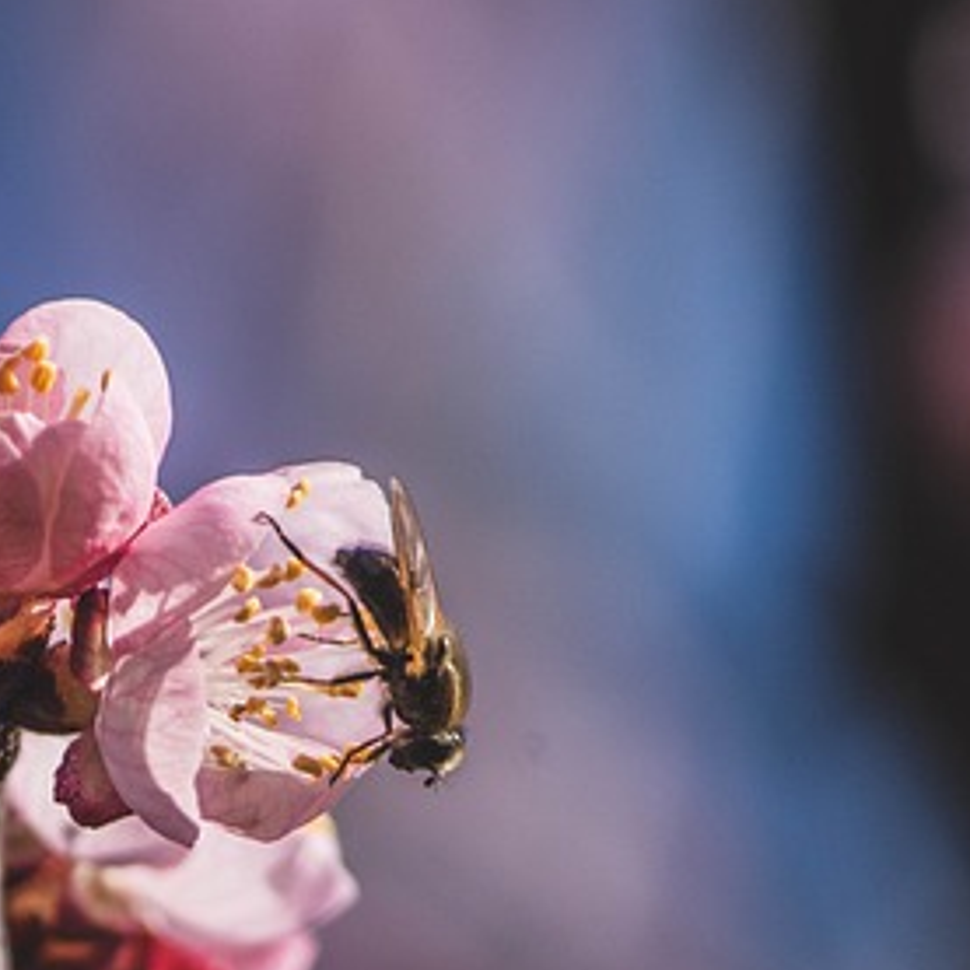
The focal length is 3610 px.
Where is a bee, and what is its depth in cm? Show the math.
Position in the image: (400, 646)
Endpoints: (393, 477), (435, 782)
Apparent size = √((435 - 393)² + (782 - 477)²) = 308 px
Real size ≈ 1.3 cm
Depth = focal length · real size / apparent size = 3610 · 1.3 / 308 = 15.2 cm
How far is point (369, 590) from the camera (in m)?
0.145
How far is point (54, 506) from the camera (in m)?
0.127
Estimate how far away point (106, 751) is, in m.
0.129
